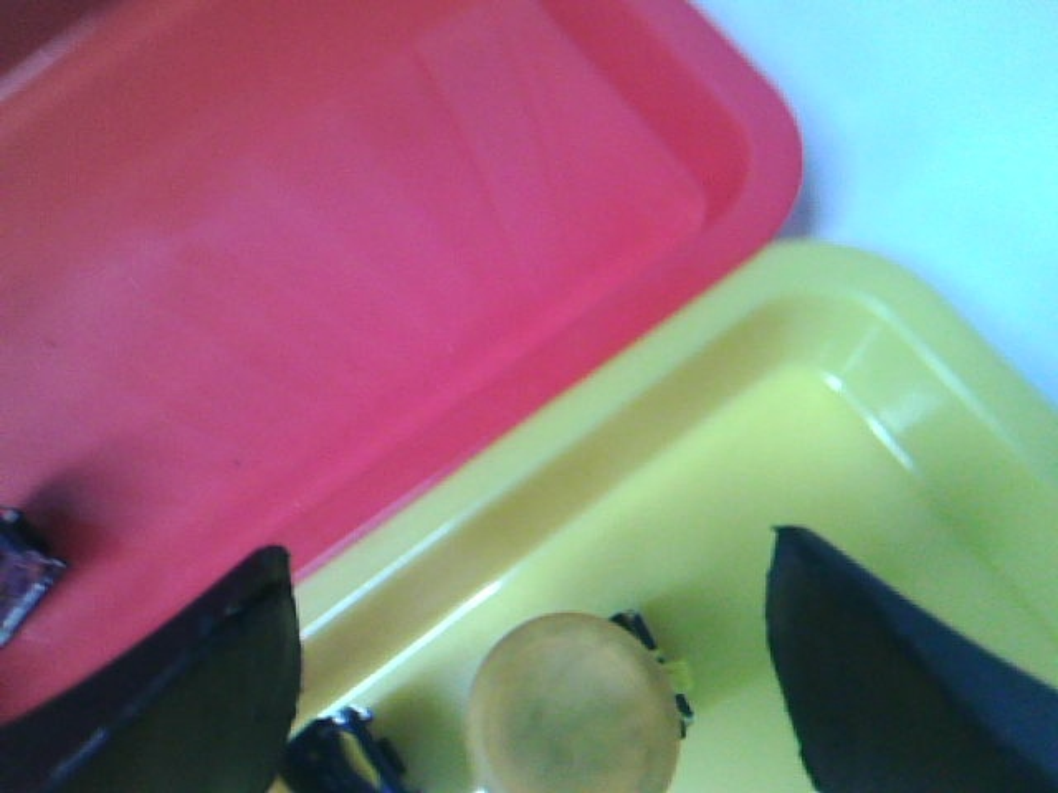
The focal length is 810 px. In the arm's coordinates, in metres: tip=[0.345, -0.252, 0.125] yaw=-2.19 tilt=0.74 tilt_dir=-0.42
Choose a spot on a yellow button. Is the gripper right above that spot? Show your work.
Yellow button: at (571, 702)
Where the gripper would land: (581, 622)
Error right in the picture ≈ -0.003 m
Error up in the picture ≈ -0.013 m
Picture right, in the arm's axes = (cos(yaw), sin(yaw)) = (cos(-2.19), sin(-2.19)) = (-0.580, -0.814)
Picture up, in the arm's axes = (-sin(yaw), cos(yaw)) = (0.814, -0.580)
Move = error right · picture right + error up · picture up = -0.003 · (-0.580, -0.814) + (-0.013) · (0.814, -0.580) = (-0.009, 0.010) m
Target = tip + move = (0.345, -0.252) + (-0.009, 0.010) = (0.336, -0.242) m
Distance to move = √((-0.009)² + 0.010²) = 0.013 m
Lined up (within 0.02 m)? 0.013 < 0.02, so yes
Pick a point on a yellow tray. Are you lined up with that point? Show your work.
Yellow tray: at (860, 415)
Where the gripper would land: (581, 622)
Error right in the picture ≈ 0.068 m
Error up in the picture ≈ 0.057 m
Picture right, in the arm's axes = (cos(yaw), sin(yaw)) = (cos(-2.19), sin(-2.19)) = (-0.580, -0.814)
Picture up, in the arm's axes = (-sin(yaw), cos(yaw)) = (0.814, -0.580)
Move = error right · picture right + error up · picture up = 0.068 · (-0.580, -0.814) + 0.057 · (0.814, -0.580) = (0.007, -0.088) m
Target = tip + move = (0.345, -0.252) + (0.007, -0.088) = (0.352, -0.340) m
Distance to move = √(0.007² + (-0.088)²) = 0.088 m
Lined up (within 0.02 m)? 0.088 ≥ 0.02, so no
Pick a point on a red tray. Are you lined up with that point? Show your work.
Red tray: at (333, 248)
Where the gripper would land: (581, 622)
Error right in the picture ≈ -0.087 m
Error up in the picture ≈ 0.127 m
Picture right, in the arm's axes = (cos(yaw), sin(yaw)) = (cos(-2.19), sin(-2.19)) = (-0.580, -0.814)
Picture up, in the arm's axes = (-sin(yaw), cos(yaw)) = (0.814, -0.580)
Move = error right · picture right + error up · picture up = -0.087 · (-0.580, -0.814) + 0.127 · (0.814, -0.580) = (0.154, -0.003) m
Target = tip + move = (0.345, -0.252) + (0.154, -0.003) = (0.499, -0.255) m
Distance to move = √(0.154² + (-0.003)²) = 0.154 m
Lined up (within 0.02 m)? 0.154 ≥ 0.02, so no
